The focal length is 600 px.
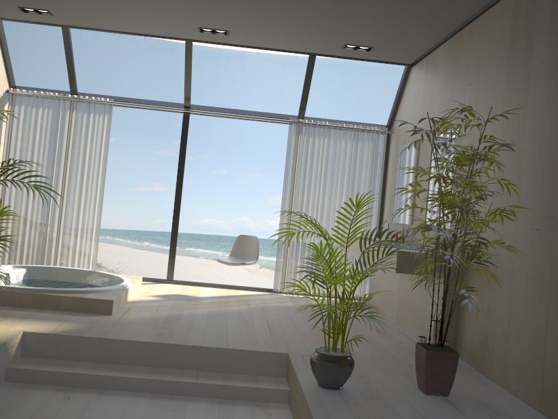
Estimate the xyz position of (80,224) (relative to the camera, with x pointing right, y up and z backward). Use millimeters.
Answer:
(-2315, -169, -6951)

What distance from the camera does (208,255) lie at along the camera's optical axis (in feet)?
57.1

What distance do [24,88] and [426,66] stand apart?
4595mm

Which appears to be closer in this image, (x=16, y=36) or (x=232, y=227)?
(x=16, y=36)

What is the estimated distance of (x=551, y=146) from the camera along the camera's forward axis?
3597mm

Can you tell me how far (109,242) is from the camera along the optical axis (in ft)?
54.9

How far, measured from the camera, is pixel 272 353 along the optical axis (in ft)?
13.9

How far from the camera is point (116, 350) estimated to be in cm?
415

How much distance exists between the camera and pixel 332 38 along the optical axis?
5980mm

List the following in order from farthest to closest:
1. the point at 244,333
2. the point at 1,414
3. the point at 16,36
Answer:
the point at 16,36 > the point at 244,333 > the point at 1,414

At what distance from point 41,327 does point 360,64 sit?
14.5 meters

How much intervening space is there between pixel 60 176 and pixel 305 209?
290cm

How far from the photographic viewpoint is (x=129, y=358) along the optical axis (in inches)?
164

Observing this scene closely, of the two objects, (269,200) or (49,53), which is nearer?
(49,53)

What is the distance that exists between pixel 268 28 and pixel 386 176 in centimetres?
249

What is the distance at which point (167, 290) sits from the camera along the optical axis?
6.58m

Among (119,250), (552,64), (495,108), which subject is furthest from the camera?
(119,250)

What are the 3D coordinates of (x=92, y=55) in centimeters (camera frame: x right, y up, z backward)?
(-513, 423, -1630)

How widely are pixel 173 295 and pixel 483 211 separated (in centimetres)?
331

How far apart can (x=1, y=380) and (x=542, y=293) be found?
335 cm

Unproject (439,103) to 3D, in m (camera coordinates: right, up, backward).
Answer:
(1.51, 1.00, -5.67)

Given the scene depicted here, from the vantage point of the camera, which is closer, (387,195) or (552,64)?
(552,64)

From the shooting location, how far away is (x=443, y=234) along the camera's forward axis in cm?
333
